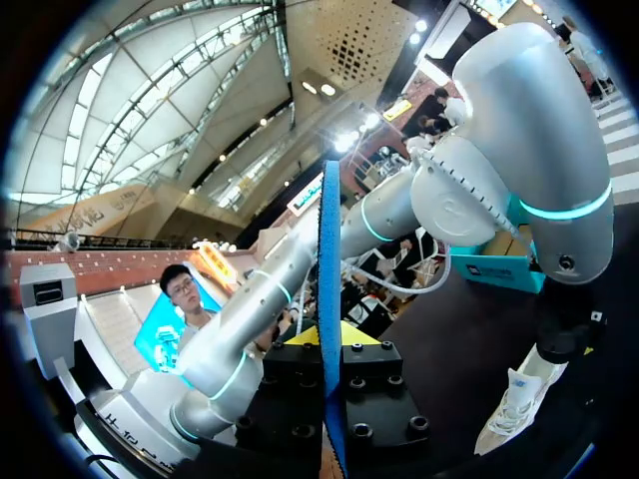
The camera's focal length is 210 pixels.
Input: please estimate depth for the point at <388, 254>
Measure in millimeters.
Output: 2696mm
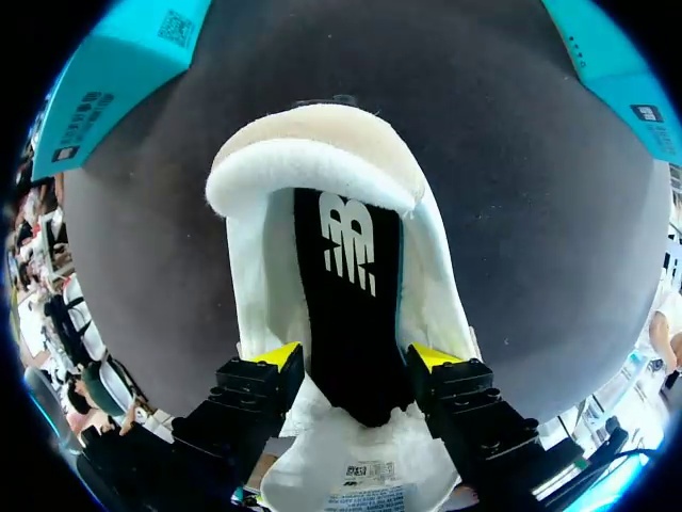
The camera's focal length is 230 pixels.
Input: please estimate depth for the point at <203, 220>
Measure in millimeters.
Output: 159mm
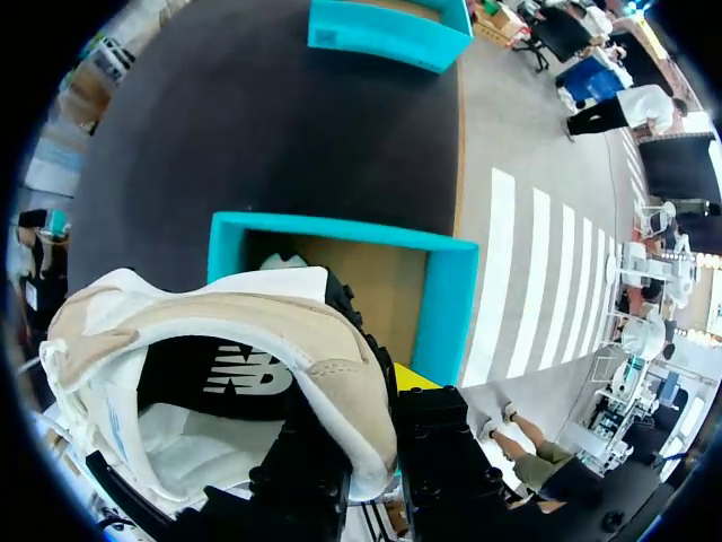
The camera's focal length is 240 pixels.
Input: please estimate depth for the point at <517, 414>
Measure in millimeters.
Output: 1591mm
